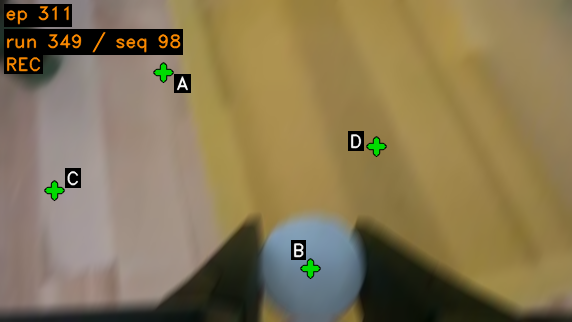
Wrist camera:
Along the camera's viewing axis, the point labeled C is 21.8 centimeters out.
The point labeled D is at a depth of 21.1 centimeters.
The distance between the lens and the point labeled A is 24.6 centimeters.
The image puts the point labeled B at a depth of 8.7 centimeters.
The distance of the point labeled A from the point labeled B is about 20.2 centimeters.
